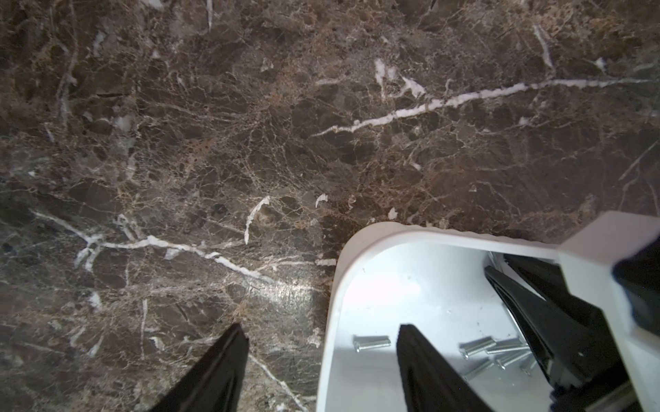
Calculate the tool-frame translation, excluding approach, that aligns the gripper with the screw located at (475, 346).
14.3 cm to the right, then 12.0 cm down
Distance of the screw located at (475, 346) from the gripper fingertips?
20.1 cm
